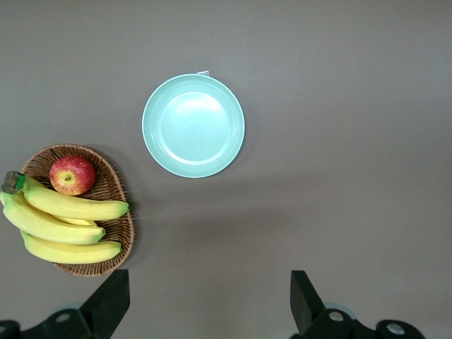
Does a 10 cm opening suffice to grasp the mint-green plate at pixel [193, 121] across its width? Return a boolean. false
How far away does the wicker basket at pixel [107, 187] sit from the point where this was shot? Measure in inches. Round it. Looks like 22 in.
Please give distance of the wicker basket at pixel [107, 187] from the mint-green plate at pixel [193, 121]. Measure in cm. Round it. Around 22 cm, point to point.
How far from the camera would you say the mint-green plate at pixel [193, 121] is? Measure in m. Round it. The camera is 0.54 m from the mint-green plate at pixel [193, 121].
